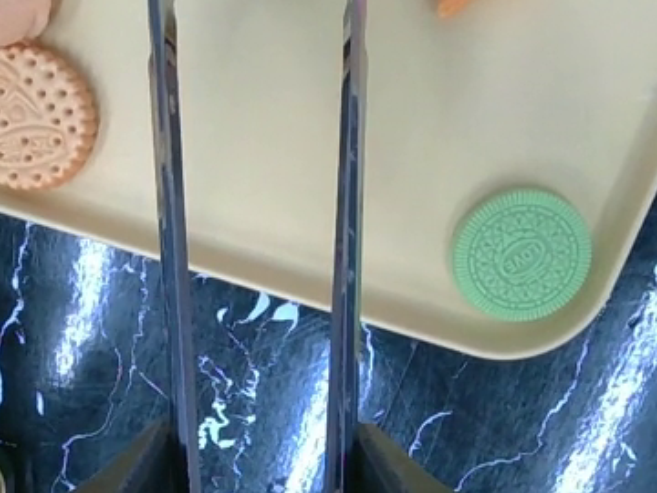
depth to the tray at (561, 84) (centimeters) = 22.5
left or right the tray at (561, 84) = right
distance, fingertips to the orange cookie at (26, 108) (centimeters) = 15.4
